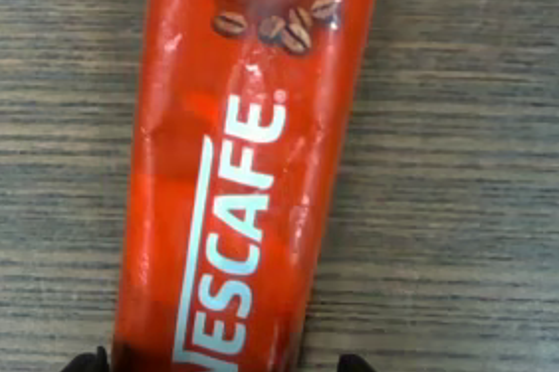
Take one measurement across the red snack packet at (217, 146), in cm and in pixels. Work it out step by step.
Real size ≈ 2.5 cm
Edge pixels: (136, 138), (337, 158)
Size in pixels = √((337 - 136)² + (158 - 138)²) = 202 px
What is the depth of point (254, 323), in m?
0.084
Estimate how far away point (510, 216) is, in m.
0.095
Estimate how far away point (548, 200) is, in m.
0.094
